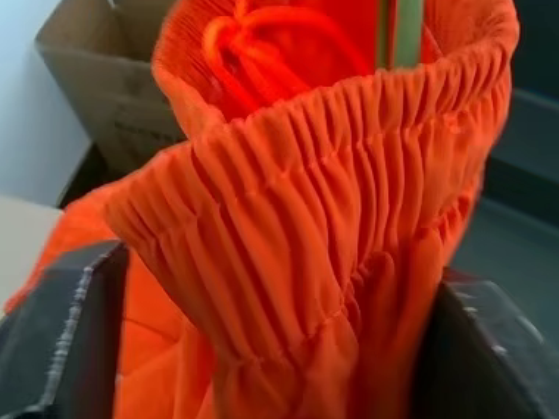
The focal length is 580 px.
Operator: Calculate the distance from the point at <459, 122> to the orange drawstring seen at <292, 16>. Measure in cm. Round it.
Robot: 7 centimeters or so.
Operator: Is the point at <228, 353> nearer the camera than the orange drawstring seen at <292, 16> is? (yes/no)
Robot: Yes.
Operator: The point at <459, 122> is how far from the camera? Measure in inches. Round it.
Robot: It's about 3 inches away.
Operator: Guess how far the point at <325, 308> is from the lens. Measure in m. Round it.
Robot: It's roughly 0.07 meters from the lens.
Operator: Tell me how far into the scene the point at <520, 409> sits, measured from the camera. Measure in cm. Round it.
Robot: Around 6 centimeters.
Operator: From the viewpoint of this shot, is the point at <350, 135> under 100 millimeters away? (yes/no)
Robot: Yes.
